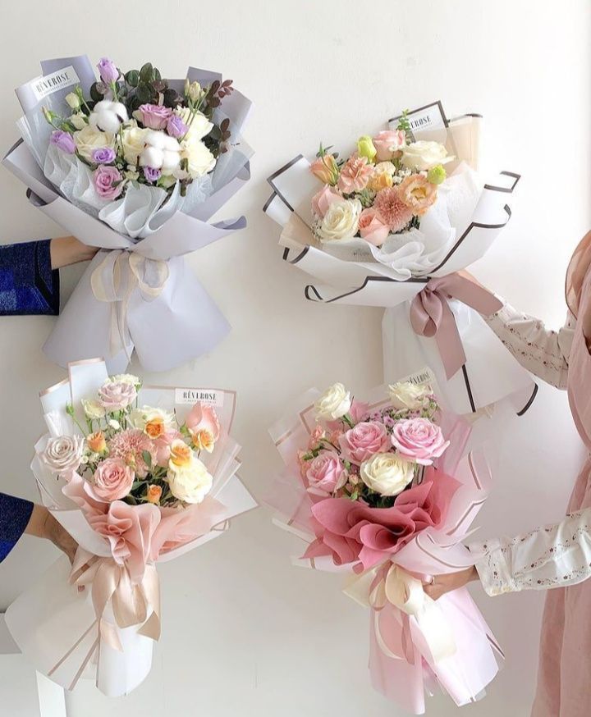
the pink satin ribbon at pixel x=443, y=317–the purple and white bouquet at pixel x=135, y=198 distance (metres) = 0.58
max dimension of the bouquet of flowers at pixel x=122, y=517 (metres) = 0.52
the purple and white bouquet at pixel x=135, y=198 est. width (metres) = 0.36
